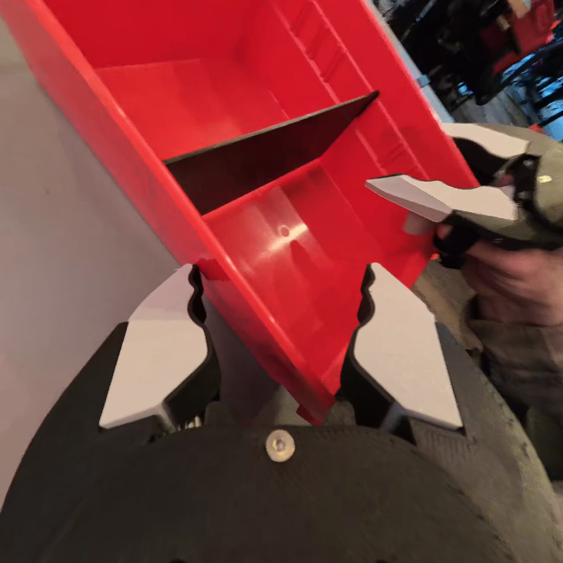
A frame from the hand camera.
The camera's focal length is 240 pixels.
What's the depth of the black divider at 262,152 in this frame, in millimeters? About 151 millimeters.
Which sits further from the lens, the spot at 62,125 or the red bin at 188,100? Farther: the red bin at 188,100
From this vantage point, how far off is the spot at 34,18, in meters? The camera is 0.081 meters from the spot at 34,18.
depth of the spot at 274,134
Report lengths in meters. Somewhere near 0.141 meters.
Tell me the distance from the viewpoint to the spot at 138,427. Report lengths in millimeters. 56 millimeters.
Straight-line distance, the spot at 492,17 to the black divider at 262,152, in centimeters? About 236.8 centimeters apart.
